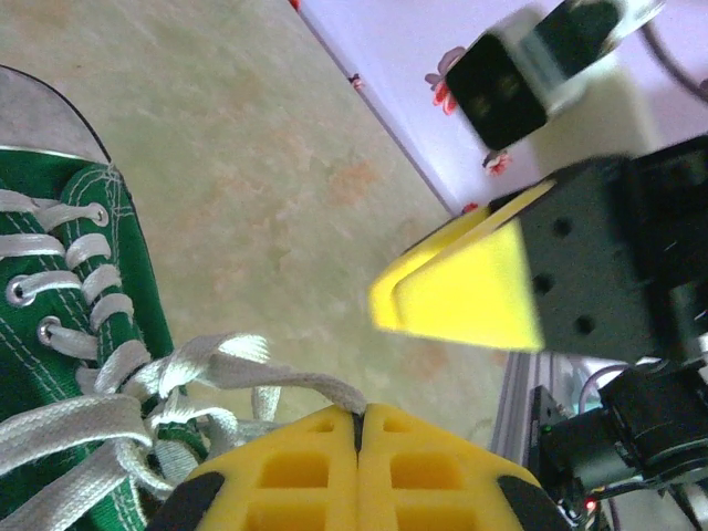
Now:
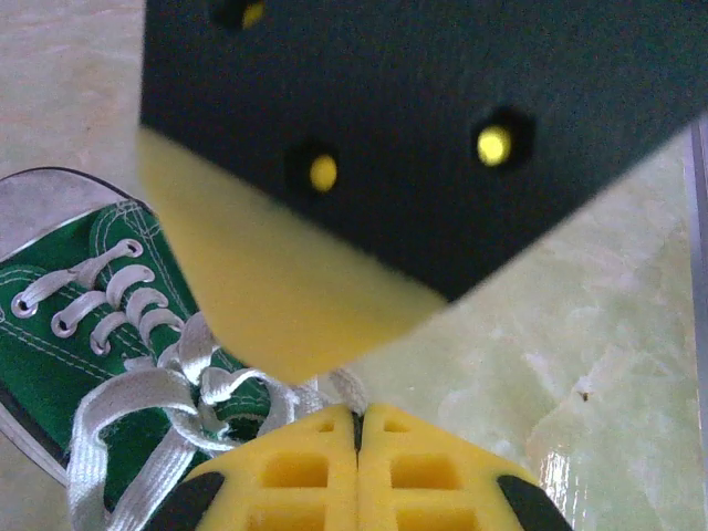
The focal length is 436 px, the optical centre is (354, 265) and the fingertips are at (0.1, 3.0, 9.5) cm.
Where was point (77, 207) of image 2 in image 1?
[69, 145]
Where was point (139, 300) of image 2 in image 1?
[106, 278]
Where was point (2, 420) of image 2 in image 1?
out of view
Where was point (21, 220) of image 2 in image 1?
[2, 118]
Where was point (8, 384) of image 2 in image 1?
out of view
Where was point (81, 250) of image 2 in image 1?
[50, 187]
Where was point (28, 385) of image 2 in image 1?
out of view
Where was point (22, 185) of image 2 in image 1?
[17, 86]
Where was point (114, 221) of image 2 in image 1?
[96, 181]
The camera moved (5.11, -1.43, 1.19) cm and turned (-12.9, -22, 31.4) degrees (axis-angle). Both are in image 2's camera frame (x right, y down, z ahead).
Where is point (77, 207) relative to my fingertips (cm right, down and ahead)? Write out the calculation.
Match in image 1: (69, 145)
Lens distortion: small
With the camera's turn undone = (69, 145) rotated by (12.9, 22, -31.4) degrees = (213, 176)
Disparity in x = 213 − 77 = 136 px
Pixels from centre = 213 − 354 = -141 px
Depth = (focal length × move right − pixels from centre × move ahead) / disparity = (436 × 5.11 − (-141) × 1.19) / 136 = (2227.96 − (-167.79)) / 136 = 2395.75 / 136 = 17.6 cm
Right of the camera = (x − centre x) × depth / focal length = (77 − 354) × 17.6 / 436 = -11.2 cm
Down from the camera = (y − centre y) × depth / focal length = (207 − 265) × 17.6 / 436 = -2.3 cm
From the fingertips = (right, down, depth) − fingertips = (-11.2, -2.3, 17.6) − (0.1, 3.0, 9.5) = (-11.3, -5.3, 8.1) cm
Between the fingers? no
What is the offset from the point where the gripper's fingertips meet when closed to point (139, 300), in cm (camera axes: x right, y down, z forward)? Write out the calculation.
Match in image 1: (106, 278)
Lens distortion: small
With the camera's turn undone = (106, 278) rotated by (12.9, 22, -31.4) degrees = (302, 257)
Disparity in x = 302 − 139 = 163 px
Pixels from centre = 302 − 354 = -52 px
Depth = (focal length × move right − pixels from centre × move ahead) / disparity = (436 × 5.11 − (-52) × 1.19) / 163 = (2227.96 − (-61.88)) / 163 = 2289.84 / 163 = 14.0 cm
Right of the camera = (x − centre x) × depth / focal length = (139 − 354) × 14.0 / 436 = -6.9 cm
Down from the camera = (y − centre y) × depth / focal length = (300 − 265) × 14.0 / 436 = 1.1 cm
From the fingertips = (right, down, depth) − fingertips = (-6.9, 1.1, 14.0) − (0.1, 3.0, 9.5) = (-7.0, -1.9, 4.5) cm
Between the fingers? no
